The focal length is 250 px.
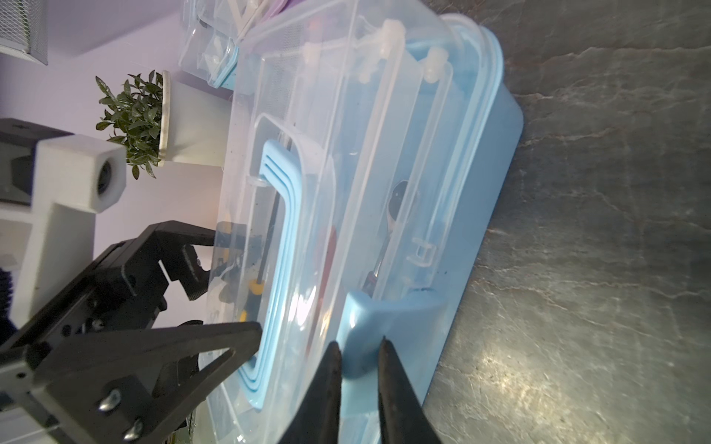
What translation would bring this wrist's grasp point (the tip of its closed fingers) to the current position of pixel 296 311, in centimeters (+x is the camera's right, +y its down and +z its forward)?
(-2.5, -1.4, 0.9)

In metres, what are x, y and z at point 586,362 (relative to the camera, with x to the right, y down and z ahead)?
(0.117, 0.069, 0.126)

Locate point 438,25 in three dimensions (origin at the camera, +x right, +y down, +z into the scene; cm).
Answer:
(2.9, -6.4, 8.9)

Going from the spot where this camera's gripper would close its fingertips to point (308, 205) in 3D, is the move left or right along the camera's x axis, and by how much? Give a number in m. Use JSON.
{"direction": "left", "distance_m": 0.019}

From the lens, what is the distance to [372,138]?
9.0 cm

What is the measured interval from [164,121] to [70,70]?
228mm

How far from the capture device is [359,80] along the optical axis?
90 millimetres

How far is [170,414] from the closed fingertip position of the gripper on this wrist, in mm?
85

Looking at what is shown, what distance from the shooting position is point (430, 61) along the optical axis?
90mm

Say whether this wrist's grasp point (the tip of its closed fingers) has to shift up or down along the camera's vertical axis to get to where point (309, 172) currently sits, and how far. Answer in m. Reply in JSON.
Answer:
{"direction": "up", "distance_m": 0.067}

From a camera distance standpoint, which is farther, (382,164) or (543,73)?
(543,73)

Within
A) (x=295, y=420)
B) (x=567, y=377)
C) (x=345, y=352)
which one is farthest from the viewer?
(x=567, y=377)

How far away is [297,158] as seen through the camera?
0.363 feet

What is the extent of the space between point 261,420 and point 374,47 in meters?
0.169

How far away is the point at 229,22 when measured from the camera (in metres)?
0.320

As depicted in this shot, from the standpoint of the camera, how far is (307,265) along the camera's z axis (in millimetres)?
102

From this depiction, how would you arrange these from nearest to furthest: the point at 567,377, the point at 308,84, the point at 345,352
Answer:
the point at 345,352, the point at 308,84, the point at 567,377

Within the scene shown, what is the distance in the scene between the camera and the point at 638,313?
114 mm

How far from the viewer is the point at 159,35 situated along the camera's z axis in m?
0.495

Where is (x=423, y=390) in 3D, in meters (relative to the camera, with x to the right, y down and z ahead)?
(0.048, 0.115, 0.176)

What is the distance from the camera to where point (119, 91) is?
0.491 metres

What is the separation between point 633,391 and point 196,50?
55.8cm

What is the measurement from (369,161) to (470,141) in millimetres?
46

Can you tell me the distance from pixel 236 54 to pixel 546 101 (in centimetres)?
38.4

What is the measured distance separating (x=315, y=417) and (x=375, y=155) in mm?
76

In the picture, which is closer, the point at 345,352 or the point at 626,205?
the point at 345,352
